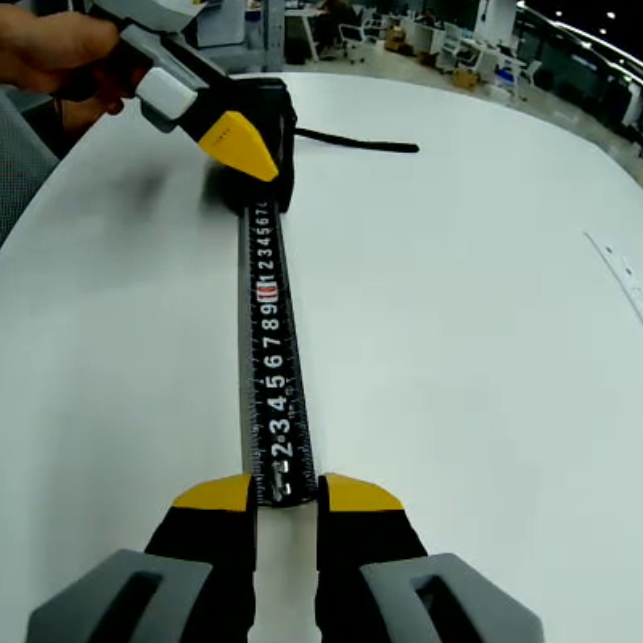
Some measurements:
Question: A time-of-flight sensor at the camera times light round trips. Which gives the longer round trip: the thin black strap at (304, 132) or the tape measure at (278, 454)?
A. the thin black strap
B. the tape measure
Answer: A

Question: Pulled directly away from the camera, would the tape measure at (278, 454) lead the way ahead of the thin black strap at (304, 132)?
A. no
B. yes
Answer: A

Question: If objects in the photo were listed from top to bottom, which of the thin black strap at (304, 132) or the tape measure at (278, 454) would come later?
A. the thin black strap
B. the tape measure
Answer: B

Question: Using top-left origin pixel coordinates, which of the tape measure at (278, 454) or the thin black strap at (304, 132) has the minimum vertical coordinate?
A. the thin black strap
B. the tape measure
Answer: A

